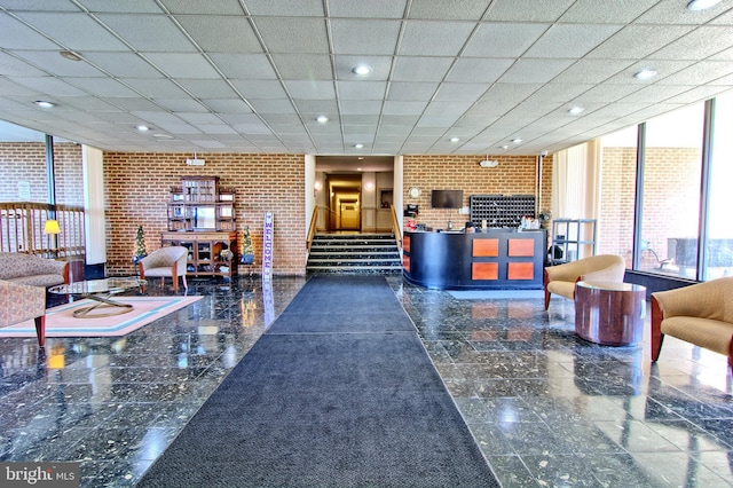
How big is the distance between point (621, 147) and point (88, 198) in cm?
1187

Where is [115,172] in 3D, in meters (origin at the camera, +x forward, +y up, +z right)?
(8.31, 1.69, -5.92)

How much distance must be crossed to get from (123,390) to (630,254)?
26.9 ft

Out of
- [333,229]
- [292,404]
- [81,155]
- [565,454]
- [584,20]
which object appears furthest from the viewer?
[333,229]

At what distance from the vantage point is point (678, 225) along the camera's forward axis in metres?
7.14

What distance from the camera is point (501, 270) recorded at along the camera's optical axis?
6.78 m

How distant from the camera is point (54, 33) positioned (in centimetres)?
307

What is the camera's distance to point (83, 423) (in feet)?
7.11

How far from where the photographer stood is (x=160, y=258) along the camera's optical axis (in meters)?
6.68

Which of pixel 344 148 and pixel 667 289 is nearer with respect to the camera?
pixel 667 289

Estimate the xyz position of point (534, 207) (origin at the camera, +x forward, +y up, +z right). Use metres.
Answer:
(8.70, 0.89, 4.14)

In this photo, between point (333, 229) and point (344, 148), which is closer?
point (344, 148)

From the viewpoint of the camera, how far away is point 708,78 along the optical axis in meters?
4.04

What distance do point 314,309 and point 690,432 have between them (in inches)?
159

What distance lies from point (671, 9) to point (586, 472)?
335 centimetres

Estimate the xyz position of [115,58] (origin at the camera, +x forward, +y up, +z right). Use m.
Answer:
(3.55, 1.86, -2.53)

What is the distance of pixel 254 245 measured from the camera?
854 cm

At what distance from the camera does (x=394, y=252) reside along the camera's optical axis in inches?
372

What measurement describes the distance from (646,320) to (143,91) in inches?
281

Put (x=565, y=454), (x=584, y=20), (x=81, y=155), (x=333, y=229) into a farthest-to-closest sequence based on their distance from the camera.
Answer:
1. (x=333, y=229)
2. (x=81, y=155)
3. (x=584, y=20)
4. (x=565, y=454)

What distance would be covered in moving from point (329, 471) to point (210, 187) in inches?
309

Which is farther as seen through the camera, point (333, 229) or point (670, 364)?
point (333, 229)

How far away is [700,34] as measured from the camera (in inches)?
121
